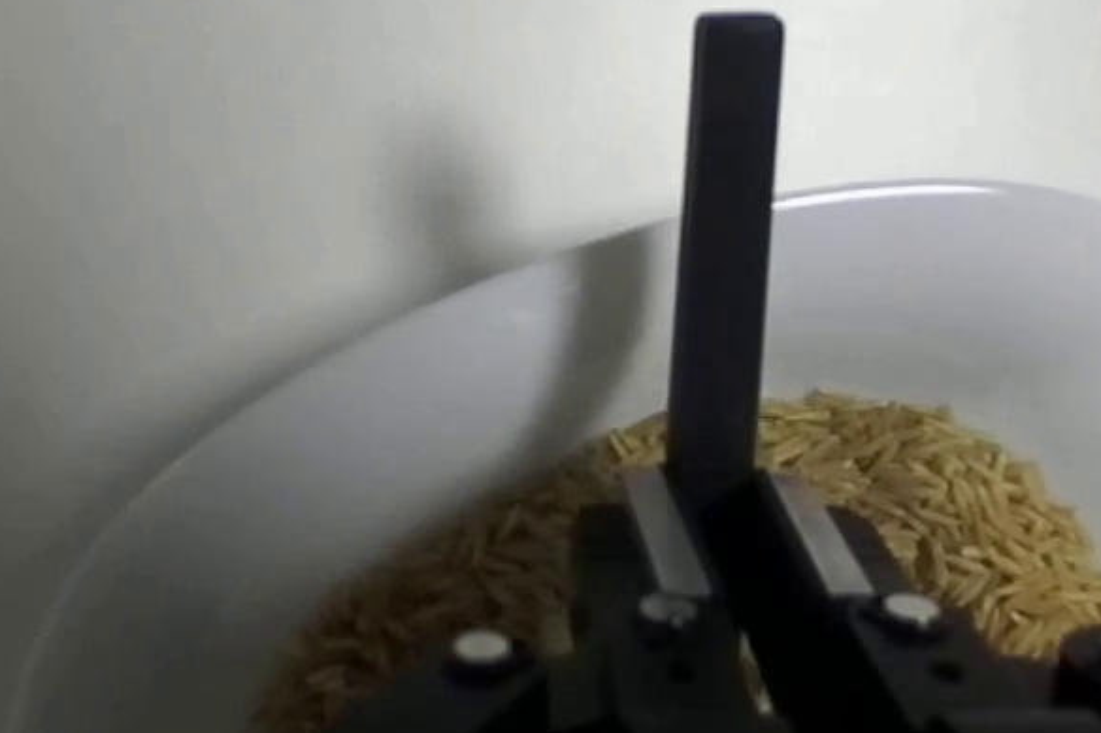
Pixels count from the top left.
Suppose the image is cut in two down the middle and only the left piece is saved. Is the part of the white dish at (1092, 255) in the saved piece? Answer in JSON.

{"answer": "no"}

In which direction, left or right, would the white dish at (1092, 255) travel across the frame if it were brought toward the middle? Answer in JSON.

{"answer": "left"}

